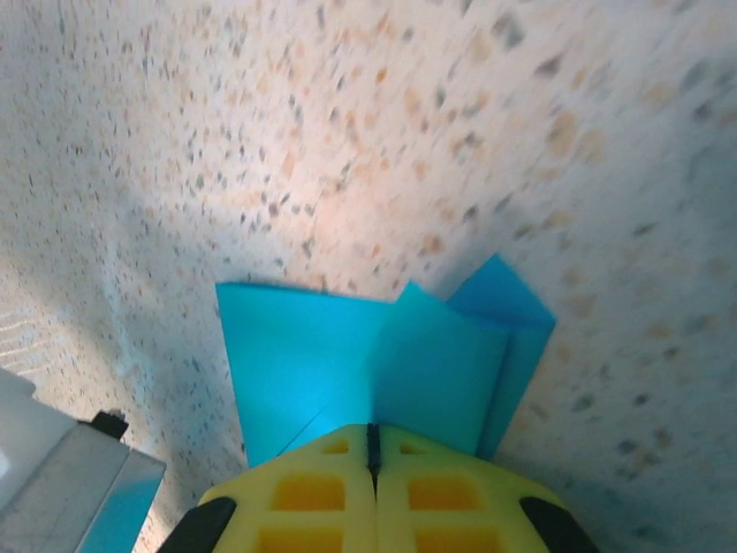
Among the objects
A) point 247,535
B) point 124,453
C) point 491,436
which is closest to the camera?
point 247,535

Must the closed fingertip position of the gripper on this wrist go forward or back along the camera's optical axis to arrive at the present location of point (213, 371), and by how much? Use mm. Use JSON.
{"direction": "forward", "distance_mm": 41}

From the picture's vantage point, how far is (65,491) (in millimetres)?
86

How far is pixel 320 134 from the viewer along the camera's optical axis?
86 millimetres

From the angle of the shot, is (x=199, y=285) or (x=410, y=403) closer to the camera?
(x=410, y=403)

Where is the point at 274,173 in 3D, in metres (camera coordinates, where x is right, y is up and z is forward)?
(-0.020, 0.023, 0.096)

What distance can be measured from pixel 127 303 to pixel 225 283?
0.071m

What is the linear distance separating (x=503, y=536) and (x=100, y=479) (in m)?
0.082

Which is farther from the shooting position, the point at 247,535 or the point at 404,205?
the point at 404,205

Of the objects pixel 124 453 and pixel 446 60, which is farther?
pixel 124 453

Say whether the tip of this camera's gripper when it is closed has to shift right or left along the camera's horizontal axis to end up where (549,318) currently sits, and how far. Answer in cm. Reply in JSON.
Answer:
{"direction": "right", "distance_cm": 2.5}

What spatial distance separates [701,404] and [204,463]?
147 mm

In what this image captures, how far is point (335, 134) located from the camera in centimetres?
8.3

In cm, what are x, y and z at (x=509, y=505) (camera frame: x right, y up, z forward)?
(1.9, -3.0, 6.0)

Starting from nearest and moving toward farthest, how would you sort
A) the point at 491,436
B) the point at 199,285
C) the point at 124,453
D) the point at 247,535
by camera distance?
the point at 247,535 → the point at 491,436 → the point at 124,453 → the point at 199,285

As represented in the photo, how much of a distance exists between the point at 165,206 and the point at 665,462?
13.0cm

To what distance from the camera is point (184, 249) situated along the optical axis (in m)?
0.128

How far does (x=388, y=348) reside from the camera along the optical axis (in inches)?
3.29

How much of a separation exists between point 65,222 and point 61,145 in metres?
0.033

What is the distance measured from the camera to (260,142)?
9.7 centimetres

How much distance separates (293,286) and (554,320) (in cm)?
5.7

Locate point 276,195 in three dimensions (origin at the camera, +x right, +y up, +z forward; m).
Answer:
(-0.020, 0.019, 0.097)

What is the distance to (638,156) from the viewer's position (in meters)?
0.054

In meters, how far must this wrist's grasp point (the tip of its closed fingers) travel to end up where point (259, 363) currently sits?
0.037

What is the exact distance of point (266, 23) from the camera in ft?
0.287

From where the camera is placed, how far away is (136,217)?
0.469 feet

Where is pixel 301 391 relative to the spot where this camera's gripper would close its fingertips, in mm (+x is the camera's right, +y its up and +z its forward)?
(-17, 9, 11)
